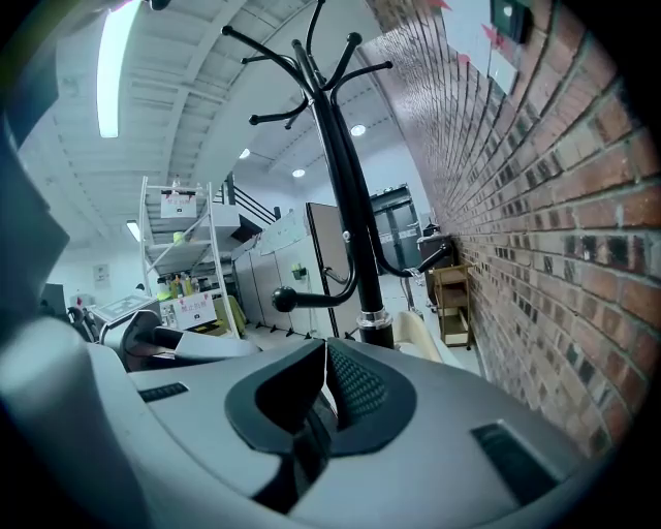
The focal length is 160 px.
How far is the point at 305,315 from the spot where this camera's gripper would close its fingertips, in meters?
2.063

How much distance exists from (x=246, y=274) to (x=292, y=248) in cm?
170.4

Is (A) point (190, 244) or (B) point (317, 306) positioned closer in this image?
(B) point (317, 306)

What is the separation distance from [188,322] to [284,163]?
18.585 ft

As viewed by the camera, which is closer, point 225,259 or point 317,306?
point 317,306

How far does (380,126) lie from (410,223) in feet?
11.081

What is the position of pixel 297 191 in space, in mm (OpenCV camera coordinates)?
(-1188, -2776, 5734)

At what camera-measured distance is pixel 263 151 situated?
4.096 m

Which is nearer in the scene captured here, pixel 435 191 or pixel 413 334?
pixel 413 334

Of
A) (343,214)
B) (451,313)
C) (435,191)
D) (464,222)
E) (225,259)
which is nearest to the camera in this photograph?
(343,214)

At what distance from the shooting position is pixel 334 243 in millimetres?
1948

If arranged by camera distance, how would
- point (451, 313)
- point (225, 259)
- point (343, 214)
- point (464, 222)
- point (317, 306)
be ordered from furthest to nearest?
point (225, 259), point (451, 313), point (464, 222), point (343, 214), point (317, 306)

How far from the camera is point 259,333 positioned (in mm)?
2679

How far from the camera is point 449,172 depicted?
999mm

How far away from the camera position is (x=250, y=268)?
9.407 feet

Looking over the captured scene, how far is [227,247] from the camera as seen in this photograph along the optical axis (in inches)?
148.24

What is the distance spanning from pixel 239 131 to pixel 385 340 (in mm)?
1853

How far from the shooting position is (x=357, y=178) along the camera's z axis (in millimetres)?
196

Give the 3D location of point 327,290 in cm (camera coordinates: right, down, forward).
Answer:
(-0.5, 32.1, 174.4)

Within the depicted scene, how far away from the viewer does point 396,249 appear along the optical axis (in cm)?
474.2

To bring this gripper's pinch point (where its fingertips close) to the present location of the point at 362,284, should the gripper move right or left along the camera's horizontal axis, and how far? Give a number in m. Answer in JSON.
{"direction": "right", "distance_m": 0.051}

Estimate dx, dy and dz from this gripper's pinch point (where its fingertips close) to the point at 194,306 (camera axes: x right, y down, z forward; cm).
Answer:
(-102.1, 28.5, 85.4)

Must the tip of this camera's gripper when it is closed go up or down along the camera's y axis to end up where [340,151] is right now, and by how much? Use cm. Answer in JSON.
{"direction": "up", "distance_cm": 20.9}

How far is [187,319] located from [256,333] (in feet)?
6.668

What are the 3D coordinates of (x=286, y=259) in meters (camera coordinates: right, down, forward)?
(-0.577, -0.037, 2.111)

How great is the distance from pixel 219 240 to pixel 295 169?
12.171 ft

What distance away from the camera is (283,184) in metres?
5.251
